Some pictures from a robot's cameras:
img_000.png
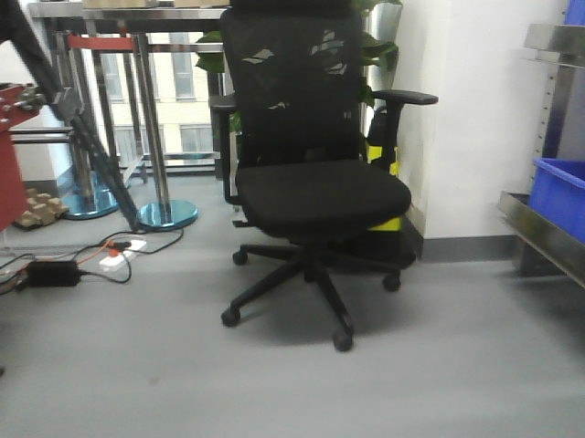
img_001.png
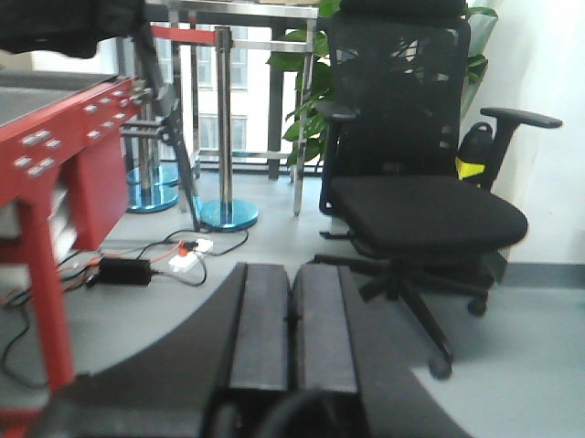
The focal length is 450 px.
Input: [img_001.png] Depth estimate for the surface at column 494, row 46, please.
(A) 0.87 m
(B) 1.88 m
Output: (B)
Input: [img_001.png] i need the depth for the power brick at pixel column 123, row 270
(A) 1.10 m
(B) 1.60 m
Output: (B)
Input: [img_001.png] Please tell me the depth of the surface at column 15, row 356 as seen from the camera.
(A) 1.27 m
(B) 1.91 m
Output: (A)
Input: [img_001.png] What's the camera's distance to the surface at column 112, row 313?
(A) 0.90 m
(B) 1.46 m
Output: (B)
